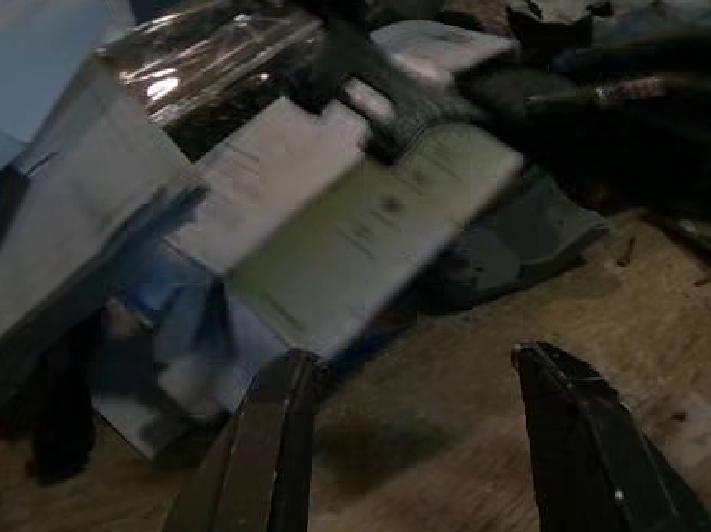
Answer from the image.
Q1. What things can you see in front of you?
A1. Pale boxes, shiny clear plastic, dark clutter, a wooden surface

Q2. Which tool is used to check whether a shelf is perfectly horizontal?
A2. A spirit level

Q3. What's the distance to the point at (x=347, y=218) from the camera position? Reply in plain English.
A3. The distance between the lens and the point at (x=347, y=218) is 21.1 centimetres.

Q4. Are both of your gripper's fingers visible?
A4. Yes, both are visible

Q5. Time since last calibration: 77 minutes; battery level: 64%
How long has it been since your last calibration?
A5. It has been 77 minutes since my last calibration.

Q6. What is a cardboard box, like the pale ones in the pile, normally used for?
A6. Packaging and storing items

